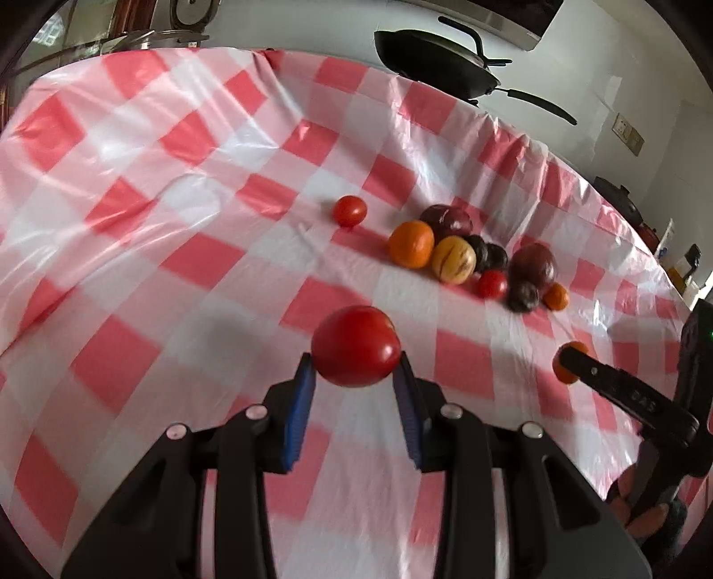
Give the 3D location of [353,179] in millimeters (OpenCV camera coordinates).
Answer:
(-3, -139, 314)

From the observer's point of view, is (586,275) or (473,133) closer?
(473,133)

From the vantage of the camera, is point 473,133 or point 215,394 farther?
point 473,133

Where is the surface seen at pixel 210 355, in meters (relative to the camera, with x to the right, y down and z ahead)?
(-0.087, 0.037, 0.145)

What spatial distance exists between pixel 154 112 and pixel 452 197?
13.73 inches

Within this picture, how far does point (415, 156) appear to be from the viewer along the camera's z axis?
0.960 ft

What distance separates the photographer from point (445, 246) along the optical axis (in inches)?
9.56

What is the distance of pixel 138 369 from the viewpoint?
0.120 m

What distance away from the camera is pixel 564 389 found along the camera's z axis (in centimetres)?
20.7

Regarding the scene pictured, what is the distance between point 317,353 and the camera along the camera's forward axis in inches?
4.29

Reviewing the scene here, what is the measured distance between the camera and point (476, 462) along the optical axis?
0.054 m

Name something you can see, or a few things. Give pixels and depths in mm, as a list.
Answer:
- black pan [435,67]: 393 mm
- small orange [556,296]: 284 mm
- checked cloth [178,250]: 193 mm
- large red tomato [355,345]: 102 mm
- yellow fruit [453,259]: 239 mm
- small tomato [491,284]: 256 mm

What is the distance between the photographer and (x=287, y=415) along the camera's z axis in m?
0.076

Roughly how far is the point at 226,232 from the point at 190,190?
2.19 inches

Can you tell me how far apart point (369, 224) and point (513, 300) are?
0.594ft

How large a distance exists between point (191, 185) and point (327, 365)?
21.7cm

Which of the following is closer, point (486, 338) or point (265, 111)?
point (486, 338)

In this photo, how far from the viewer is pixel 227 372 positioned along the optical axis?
0.466ft
